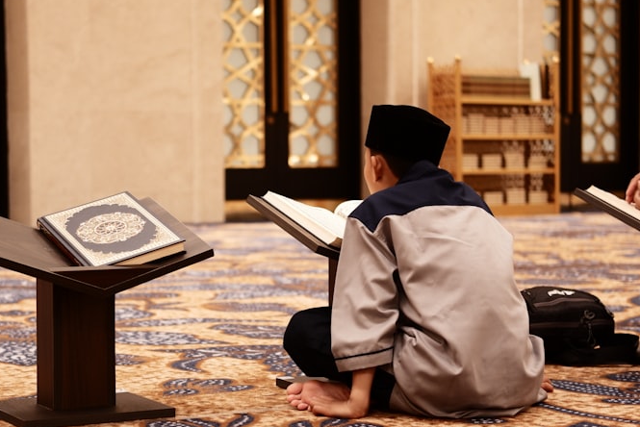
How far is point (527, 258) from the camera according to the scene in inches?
283

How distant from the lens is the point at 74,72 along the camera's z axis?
9.94 meters

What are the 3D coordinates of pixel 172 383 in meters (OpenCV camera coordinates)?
(-0.41, 0.48, 3.38)

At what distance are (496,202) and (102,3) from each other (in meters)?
4.17

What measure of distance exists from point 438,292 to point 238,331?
1.73 metres

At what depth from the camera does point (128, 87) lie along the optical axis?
10260 millimetres

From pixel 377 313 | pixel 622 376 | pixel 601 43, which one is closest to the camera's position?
pixel 377 313

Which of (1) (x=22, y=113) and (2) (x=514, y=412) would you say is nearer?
(2) (x=514, y=412)

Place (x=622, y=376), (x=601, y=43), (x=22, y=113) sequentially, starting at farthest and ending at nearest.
(x=601, y=43), (x=22, y=113), (x=622, y=376)

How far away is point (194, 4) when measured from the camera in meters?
10.4

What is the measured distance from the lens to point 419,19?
11.5 metres

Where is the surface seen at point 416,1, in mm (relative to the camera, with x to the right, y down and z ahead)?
(898, -1985, 11417)

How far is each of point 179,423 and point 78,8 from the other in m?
7.61

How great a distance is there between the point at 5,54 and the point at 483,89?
438 centimetres

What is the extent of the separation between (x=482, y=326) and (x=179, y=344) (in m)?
1.57

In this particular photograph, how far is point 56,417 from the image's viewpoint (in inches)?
109

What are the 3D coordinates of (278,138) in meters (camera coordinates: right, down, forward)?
(-0.38, -0.69, 11.19)

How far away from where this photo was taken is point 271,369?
362 cm

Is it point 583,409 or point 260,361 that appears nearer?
point 583,409

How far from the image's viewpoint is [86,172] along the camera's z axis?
1004cm

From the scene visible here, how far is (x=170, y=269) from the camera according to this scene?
112 inches

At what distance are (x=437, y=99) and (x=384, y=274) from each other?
28.9 feet

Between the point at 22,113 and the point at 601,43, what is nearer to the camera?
the point at 22,113
